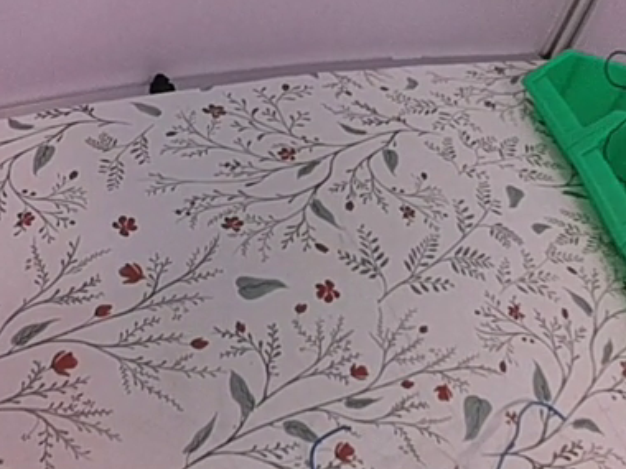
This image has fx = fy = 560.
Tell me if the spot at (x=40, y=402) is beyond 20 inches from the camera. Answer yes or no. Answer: no
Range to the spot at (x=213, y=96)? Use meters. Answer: Close to 0.475 meters.
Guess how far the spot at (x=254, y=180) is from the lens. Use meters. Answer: Approximately 0.418 meters.
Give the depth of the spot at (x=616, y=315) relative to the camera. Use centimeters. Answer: Roughly 41.4 centimeters.
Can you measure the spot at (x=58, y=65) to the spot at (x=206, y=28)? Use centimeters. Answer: They're about 13.8 centimeters apart.
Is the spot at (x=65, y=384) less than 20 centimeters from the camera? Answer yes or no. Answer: no
